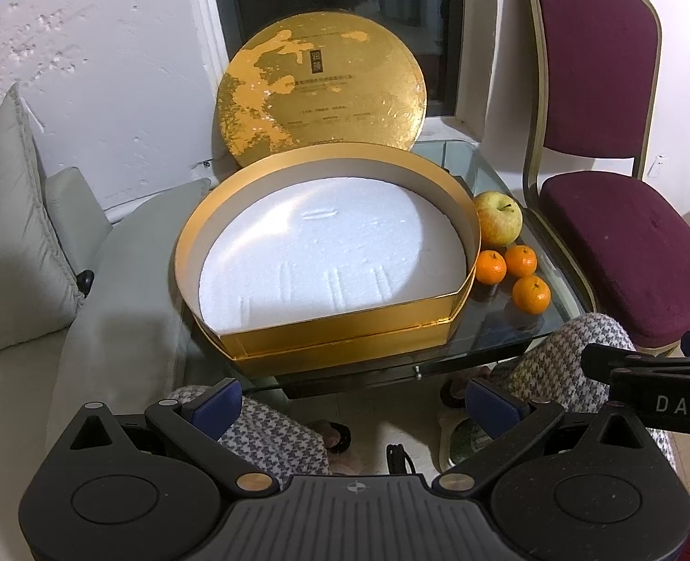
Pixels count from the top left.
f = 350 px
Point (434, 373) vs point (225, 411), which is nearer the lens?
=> point (225, 411)
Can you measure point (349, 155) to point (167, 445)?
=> 49.4 cm
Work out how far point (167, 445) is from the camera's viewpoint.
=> 7.3 cm
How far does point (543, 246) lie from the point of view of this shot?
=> 49.9 cm
